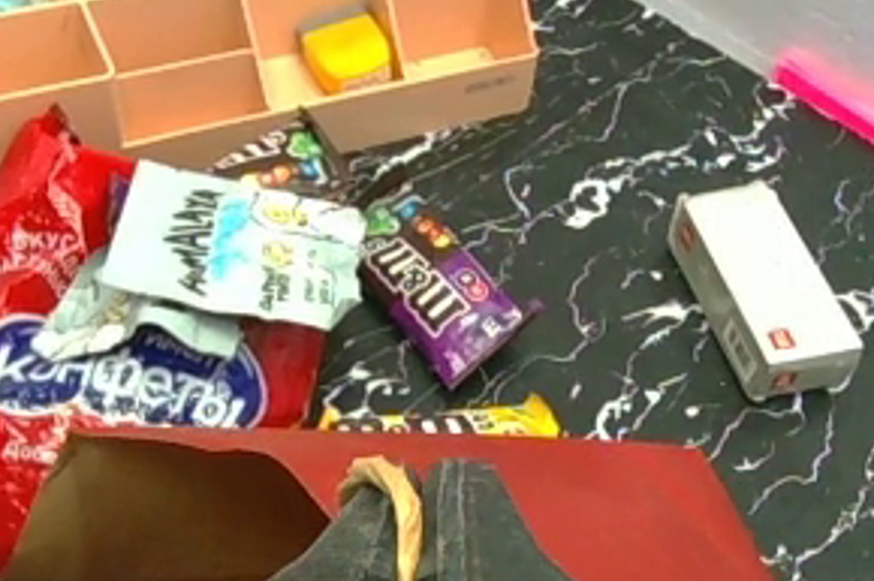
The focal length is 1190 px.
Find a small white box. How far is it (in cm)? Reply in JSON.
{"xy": [785, 335], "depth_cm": 58.4}
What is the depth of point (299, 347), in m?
0.516
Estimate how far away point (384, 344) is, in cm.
59.5
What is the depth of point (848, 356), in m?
0.590
